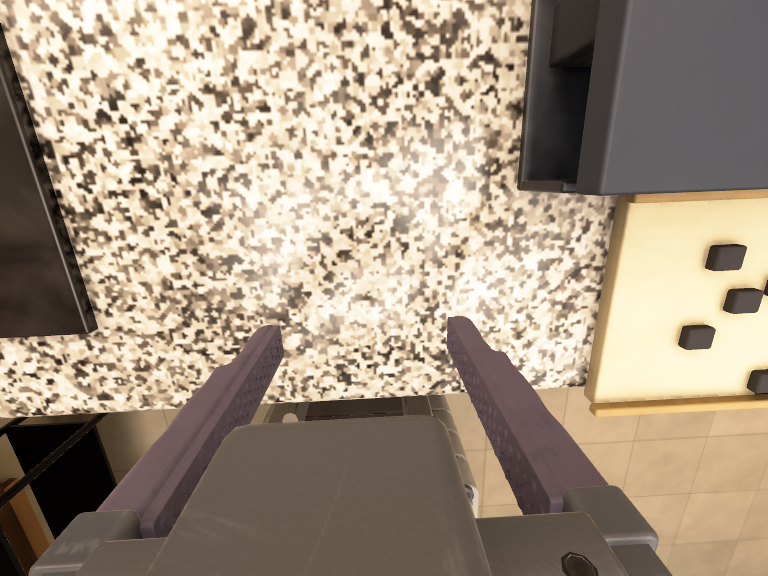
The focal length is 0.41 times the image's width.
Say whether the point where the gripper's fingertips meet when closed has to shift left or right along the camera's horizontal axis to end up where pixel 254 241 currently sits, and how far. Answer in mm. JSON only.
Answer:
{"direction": "left", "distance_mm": 73}

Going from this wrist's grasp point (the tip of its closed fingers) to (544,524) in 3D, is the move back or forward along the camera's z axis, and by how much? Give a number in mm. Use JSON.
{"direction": "back", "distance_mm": 112}

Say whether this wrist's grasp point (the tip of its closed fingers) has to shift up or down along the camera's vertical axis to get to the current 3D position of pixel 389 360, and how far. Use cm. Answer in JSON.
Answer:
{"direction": "down", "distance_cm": 2.9}

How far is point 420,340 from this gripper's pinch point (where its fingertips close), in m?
0.082

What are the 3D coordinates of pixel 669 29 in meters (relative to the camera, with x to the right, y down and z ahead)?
(0.100, -0.091, 0.118)

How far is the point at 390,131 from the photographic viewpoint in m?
0.198

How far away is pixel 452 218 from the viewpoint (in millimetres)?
215

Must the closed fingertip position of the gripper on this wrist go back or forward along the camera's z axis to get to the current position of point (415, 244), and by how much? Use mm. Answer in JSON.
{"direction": "forward", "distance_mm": 52}

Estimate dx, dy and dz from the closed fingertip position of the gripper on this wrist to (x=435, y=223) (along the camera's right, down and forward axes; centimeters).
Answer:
(4.2, -6.5, 4.8)

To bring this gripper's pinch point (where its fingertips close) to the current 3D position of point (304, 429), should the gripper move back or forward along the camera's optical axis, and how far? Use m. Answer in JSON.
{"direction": "back", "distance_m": 0.121}

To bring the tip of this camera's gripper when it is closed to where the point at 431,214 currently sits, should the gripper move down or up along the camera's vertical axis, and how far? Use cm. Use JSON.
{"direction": "up", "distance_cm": 7.0}

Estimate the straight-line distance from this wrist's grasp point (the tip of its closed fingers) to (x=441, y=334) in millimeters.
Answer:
88

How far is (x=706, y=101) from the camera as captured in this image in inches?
4.94

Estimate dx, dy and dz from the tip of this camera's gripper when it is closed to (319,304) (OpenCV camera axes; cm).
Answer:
(-3.5, -1.3, 6.2)

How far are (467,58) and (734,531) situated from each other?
2550mm

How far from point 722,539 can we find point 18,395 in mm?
2636

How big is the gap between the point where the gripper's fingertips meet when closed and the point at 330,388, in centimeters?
10.1

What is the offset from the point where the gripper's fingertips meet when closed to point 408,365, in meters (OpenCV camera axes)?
(0.027, 0.033, 0.079)

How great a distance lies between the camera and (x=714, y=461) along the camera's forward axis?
4.891 feet

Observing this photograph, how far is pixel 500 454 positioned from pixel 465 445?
1.487 m
